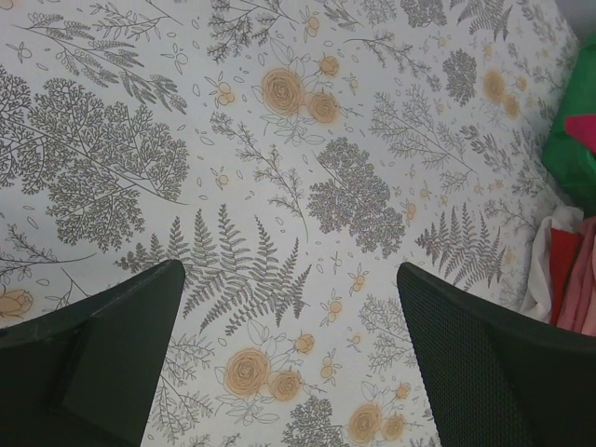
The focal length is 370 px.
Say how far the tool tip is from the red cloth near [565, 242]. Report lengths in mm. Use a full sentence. The gap from the gripper tips to the red cloth near [565, 242] is around 449 millimetres.
